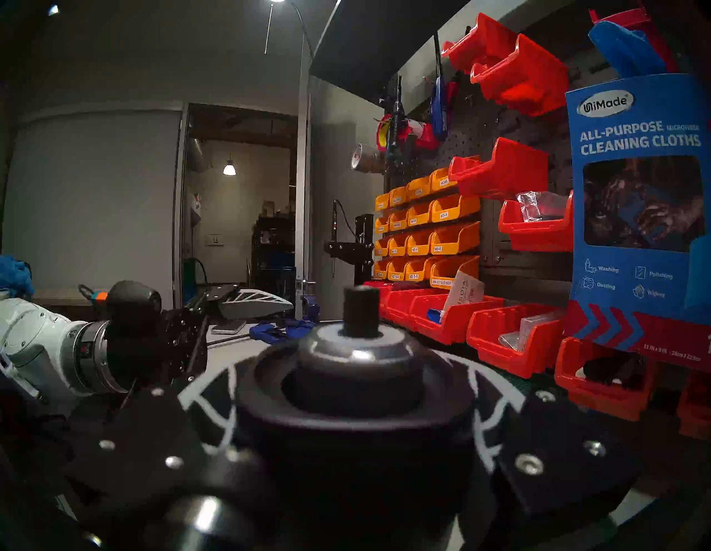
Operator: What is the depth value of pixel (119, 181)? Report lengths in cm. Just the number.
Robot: 191.2
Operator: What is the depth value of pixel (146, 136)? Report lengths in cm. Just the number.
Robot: 196.0
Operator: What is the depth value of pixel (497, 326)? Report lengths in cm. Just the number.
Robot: 40.4
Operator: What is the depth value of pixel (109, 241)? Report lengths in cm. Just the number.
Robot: 191.7
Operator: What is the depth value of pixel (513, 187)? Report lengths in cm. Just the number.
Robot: 40.7
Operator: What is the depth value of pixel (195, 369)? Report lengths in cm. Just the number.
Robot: 24.1
